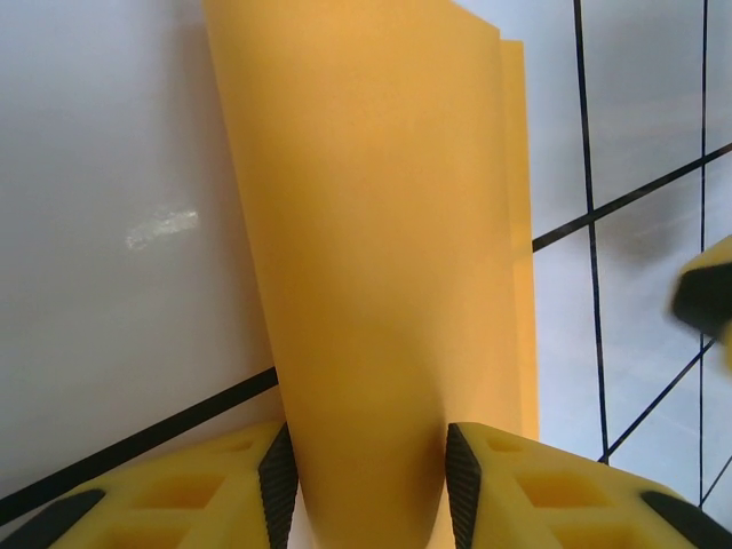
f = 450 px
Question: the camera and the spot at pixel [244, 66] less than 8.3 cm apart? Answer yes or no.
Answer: yes

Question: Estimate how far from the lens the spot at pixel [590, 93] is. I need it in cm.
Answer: Roughly 14.6 cm.

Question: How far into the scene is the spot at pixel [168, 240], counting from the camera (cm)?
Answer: That's 7.6 cm.

